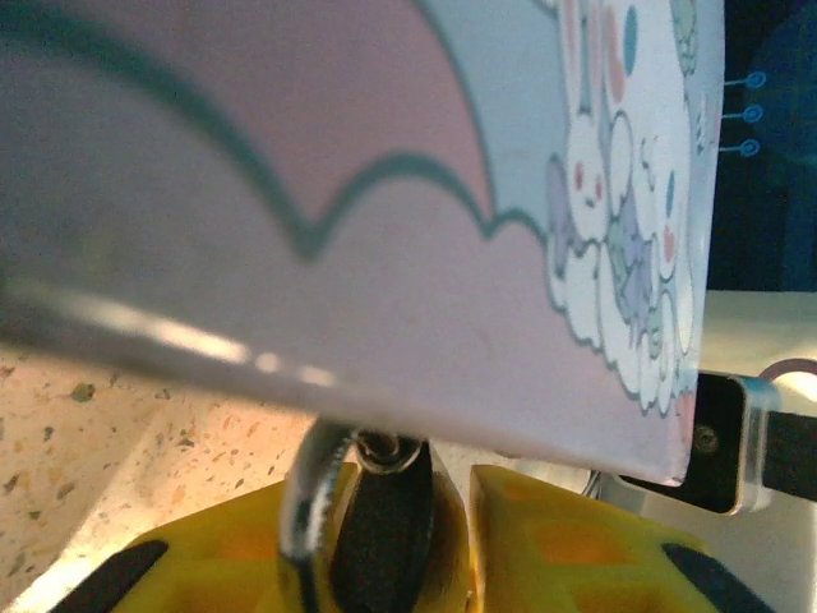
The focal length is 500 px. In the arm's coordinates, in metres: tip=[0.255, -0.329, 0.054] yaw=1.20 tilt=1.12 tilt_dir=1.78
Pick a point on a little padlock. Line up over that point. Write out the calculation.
Little padlock: at (381, 534)
Going straight down, the gripper lands at: (241, 460)
Gap right in the picture ≈ -0.021 m (as if seen from straight overhead; perspective puts the point's pixel right of the landing spot)
Gap up in the picture ≈ 0.001 m
Picture right, in the arm's axes = (cos(yaw), sin(yaw)) = (cos(1.20), sin(1.20)) = (0.362, 0.932)
Picture up, in the arm's axes = (-sin(yaw), cos(yaw)) = (-0.932, 0.362)
Move = gap right · picture right + gap up · picture up = -0.021 · (0.362, 0.932) + 0.001 · (-0.932, 0.362) = (-0.009, -0.019) m
Target = tip + move = (0.255, -0.329) + (-0.009, -0.019) = (0.246, -0.348) m
Distance to move = √((-0.009)² + (-0.019)²) = 0.021 m
Already lined up (within 0.02 m)? 0.021 ≥ 0.02, so no
